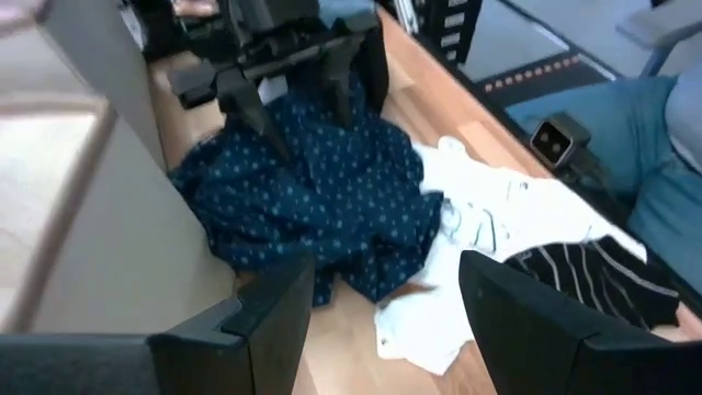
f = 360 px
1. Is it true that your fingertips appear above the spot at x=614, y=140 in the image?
No.
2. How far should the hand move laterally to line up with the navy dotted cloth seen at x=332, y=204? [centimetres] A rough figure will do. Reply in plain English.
The left/right displacement of the navy dotted cloth seen at x=332, y=204 relative to the tool tip is 3 cm to the left.
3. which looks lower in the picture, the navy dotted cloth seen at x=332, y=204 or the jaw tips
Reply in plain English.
The jaw tips are lower in the picture.
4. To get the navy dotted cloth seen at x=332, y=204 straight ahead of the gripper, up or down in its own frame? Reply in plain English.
To aim directly at the navy dotted cloth seen at x=332, y=204, the end effector must shift, in its own frame, down.
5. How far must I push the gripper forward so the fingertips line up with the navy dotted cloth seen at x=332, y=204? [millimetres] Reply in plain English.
The forward offset of the navy dotted cloth seen at x=332, y=204 from the gripper's fingertips along the gripper's axis is 173 mm.
